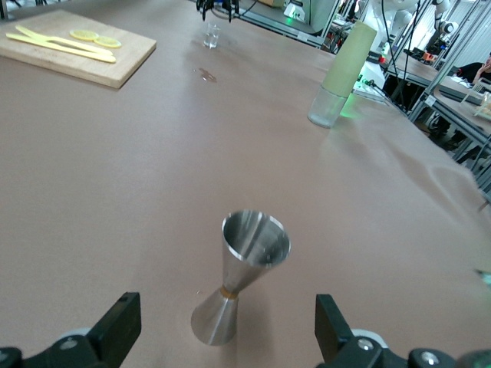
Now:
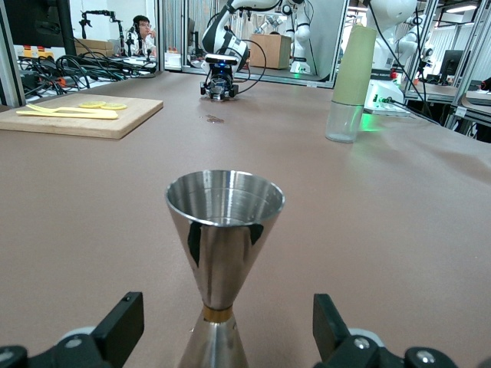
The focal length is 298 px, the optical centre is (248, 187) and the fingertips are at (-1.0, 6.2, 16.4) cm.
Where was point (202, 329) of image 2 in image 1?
[217, 299]
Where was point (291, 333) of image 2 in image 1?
[264, 300]
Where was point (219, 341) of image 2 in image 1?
[226, 309]
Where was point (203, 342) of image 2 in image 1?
[216, 307]
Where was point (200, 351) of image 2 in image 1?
[212, 312]
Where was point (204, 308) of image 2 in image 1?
[222, 288]
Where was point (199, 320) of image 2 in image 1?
[216, 293]
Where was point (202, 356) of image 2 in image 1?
[212, 315]
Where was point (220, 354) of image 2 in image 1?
[225, 317]
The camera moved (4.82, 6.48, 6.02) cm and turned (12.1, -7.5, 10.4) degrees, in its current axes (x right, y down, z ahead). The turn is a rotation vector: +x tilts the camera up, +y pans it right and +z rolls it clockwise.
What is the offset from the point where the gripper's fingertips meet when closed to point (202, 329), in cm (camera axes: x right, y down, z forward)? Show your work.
Match in image 1: (217, 299)
Lens distortion: small
Corrected for the turn = (217, 299) rotated by (-12.1, 7.5, -10.4) degrees = (284, 379)
Parallax in x = 284 - 202 = 82 px
Pixels from centre = 284 - 248 = 36 px
Depth = (focal length * move right - pixels from centre * move ahead) / parallax = (298 * 4.82 - 36 * 6.02) / 82 = (1436.36 - 216.72) / 82 = 1219.64 / 82 = 14.9 cm
Right of the camera = (x - centre x) * depth / focal length = (202 - 248) * 14.9 / 298 = -2.3 cm
Down from the camera = (y - centre y) * depth / focal length = (329 - 187) * 14.9 / 298 = 7.1 cm
Offset = (right, down, depth) - fingertips = (-2.3, 7.1, 14.9) - (-1.0, 6.2, 16.4) = (-1.3, 0.9, -1.5) cm
If I closed now, would that point be between the fingertips? yes
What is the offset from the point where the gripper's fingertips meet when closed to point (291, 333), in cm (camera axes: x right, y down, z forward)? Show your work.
Match in image 1: (264, 300)
Lens distortion: small
Corrected for the turn = (264, 300) rotated by (-12.1, 7.5, -10.4) degrees = (337, 373)
Parallax in x = 337 - 291 = 46 px
Pixels from centre = 337 - 248 = 89 px
Depth = (focal length * move right - pixels from centre * move ahead) / parallax = (298 * 4.82 - 89 * 6.02) / 46 = (1436.36 - 535.78) / 46 = 900.58 / 46 = 19.6 cm
Right of the camera = (x - centre x) * depth / focal length = (291 - 248) * 19.6 / 298 = 2.8 cm
Down from the camera = (y - centre y) * depth / focal length = (333 - 187) * 19.6 / 298 = 9.6 cm
Offset = (right, down, depth) - fingertips = (2.8, 9.6, 19.6) - (-1.0, 6.2, 16.4) = (3.8, 3.4, 3.2) cm
If I closed now, would that point be between the fingertips? no
